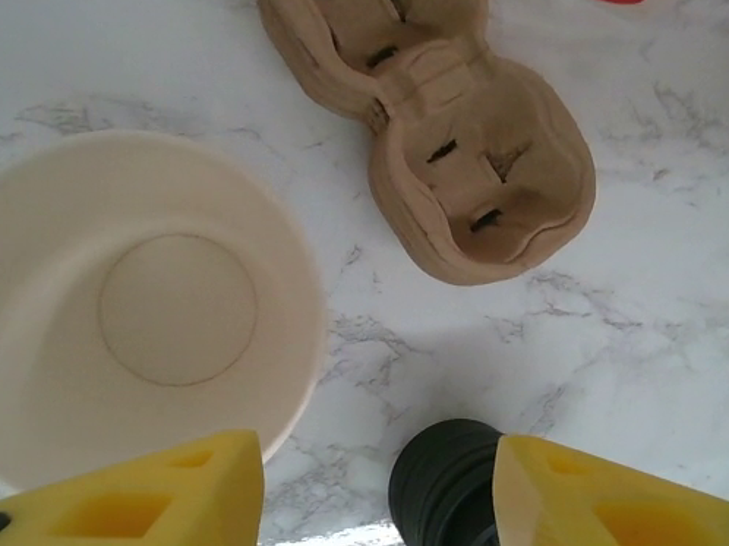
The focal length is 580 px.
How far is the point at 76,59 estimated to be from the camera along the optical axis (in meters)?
0.33

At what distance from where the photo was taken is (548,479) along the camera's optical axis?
0.237 ft

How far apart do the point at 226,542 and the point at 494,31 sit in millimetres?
376

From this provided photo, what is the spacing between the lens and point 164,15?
1.115 ft

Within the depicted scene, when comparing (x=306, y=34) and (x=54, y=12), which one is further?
(x=54, y=12)

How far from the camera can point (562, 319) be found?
37.7 centimetres

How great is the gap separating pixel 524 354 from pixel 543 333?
0.065 feet

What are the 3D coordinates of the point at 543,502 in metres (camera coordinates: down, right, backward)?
(0.028, 0.022, -0.068)

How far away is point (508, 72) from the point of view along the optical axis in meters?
0.30

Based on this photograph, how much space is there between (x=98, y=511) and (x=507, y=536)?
58 mm

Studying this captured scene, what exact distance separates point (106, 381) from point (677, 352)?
0.36 m

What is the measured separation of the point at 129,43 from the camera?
0.34 metres

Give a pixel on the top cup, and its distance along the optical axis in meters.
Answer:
(116, 308), 0.226 meters

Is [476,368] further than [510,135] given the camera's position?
Yes

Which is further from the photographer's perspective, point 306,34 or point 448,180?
point 448,180

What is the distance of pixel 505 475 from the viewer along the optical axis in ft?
0.28

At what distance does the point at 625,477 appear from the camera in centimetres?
7.3

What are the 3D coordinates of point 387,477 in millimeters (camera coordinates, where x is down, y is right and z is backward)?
(126, 14, -350)
